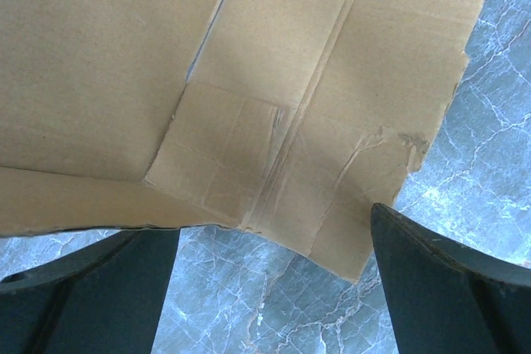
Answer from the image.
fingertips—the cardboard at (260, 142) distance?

Around 34 millimeters.

